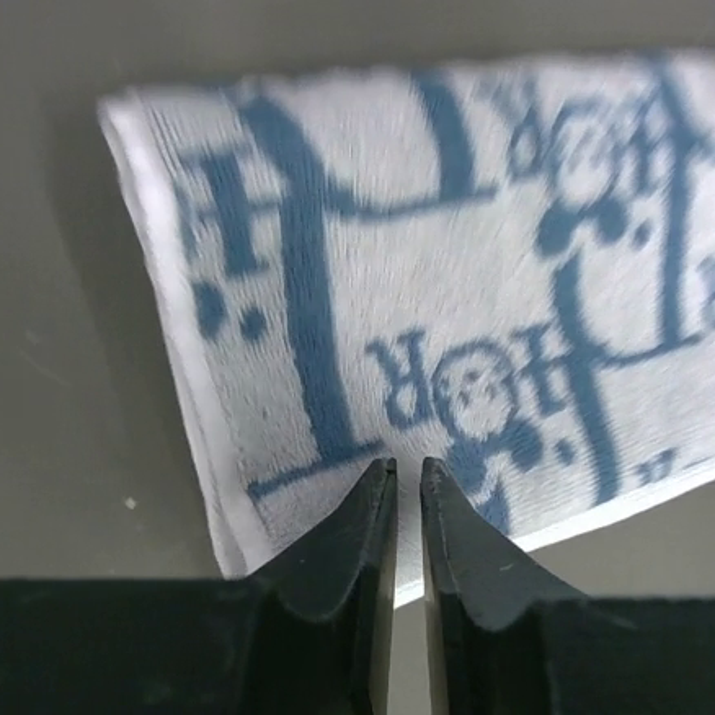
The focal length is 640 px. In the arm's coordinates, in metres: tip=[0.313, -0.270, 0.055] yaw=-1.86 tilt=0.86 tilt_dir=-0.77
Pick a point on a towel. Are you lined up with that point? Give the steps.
Towel: at (596, 281)
Spot straight below the gripper: (386, 464)
Offset right in the image ≈ 0.063 m
Offset up in the image ≈ 0.045 m
Image right, in the arm's axes = (cos(yaw), sin(yaw)) = (cos(-1.86), sin(-1.86)) = (-0.285, -0.958)
Image up, in the arm's axes = (-sin(yaw), cos(yaw)) = (0.958, -0.285)
Move = offset right × image right + offset up × image up = 0.063 × (-0.285, -0.958) + 0.045 × (0.958, -0.285) = (0.025, -0.073) m
New position = tip + move = (0.313, -0.270) + (0.025, -0.073) = (0.338, -0.343) m
Length of the move = √(0.025² + (-0.073)²) = 0.077 m
Lined up (within 0.02 m)? 0.077 ≥ 0.02, so no
